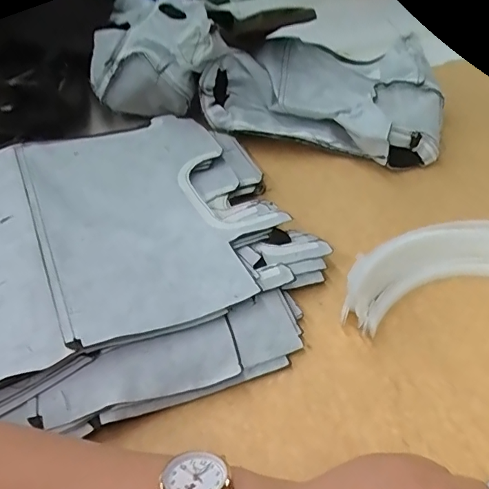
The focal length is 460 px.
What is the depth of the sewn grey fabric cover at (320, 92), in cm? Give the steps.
Edge pixels: (200, 106), (443, 100)
True size ≈ 29.0 cm
Size in the image = √((443 - 200)² + (106 - 100)²) = 243 px
Distance = focal length · true size / size in the image = 460 · 29.0 / 243 = 54.9 cm
